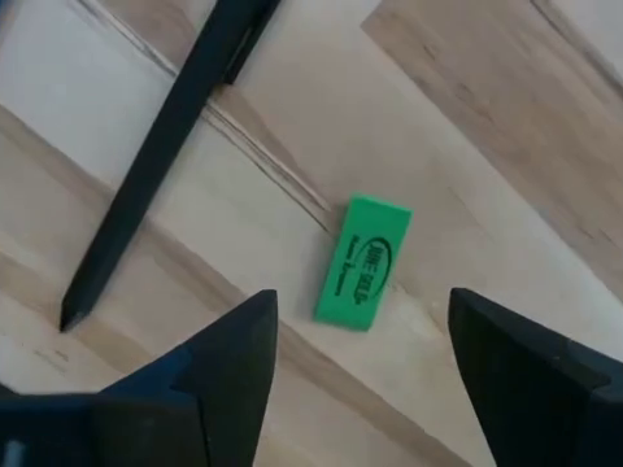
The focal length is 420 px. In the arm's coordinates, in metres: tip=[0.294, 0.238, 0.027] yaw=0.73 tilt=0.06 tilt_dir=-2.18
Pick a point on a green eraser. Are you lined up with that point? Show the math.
Green eraser: at (377, 221)
Spot straight below the gripper: (366, 258)
Error right in the picture ≈ 0.003 m
Error up in the picture ≈ 0.012 m
Picture right, in the arm's axes = (cos(yaw), sin(yaw)) = (cos(0.73), sin(0.73)) = (0.745, 0.667)
Picture up, in the arm's axes = (-sin(yaw), cos(yaw)) = (-0.667, 0.745)
Move = error right × picture right + error up × picture up = 0.003 × (0.745, 0.667) + 0.012 × (-0.667, 0.745) = (-0.006, 0.011) m
New position = tip + move = (0.294, 0.238) + (-0.006, 0.011) = (0.288, 0.249) m
Length of the move = √((-0.006)² + 0.011²) = 0.013 m
Lined up (within 0.02 m)? 0.013 < 0.02, so yes
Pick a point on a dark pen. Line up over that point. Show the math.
Dark pen: at (238, 20)
Spot straight below the gripper: (366, 258)
Error right in the picture ≈ -0.037 m
Error up in the picture ≈ 0.069 m
Picture right, in the arm's axes = (cos(yaw), sin(yaw)) = (cos(0.73), sin(0.73)) = (0.745, 0.667)
Picture up, in the arm's axes = (-sin(yaw), cos(yaw)) = (-0.667, 0.745)
Move = error right × picture right + error up × picture up = -0.037 × (0.745, 0.667) + 0.069 × (-0.667, 0.745) = (-0.074, 0.027) m
New position = tip + move = (0.294, 0.238) + (-0.074, 0.027) = (0.220, 0.265) m
Length of the move = √((-0.074)² + 0.027²) = 0.079 m
Lined up before moving (within 0.02 m)? 0.079 ≥ 0.02, so no
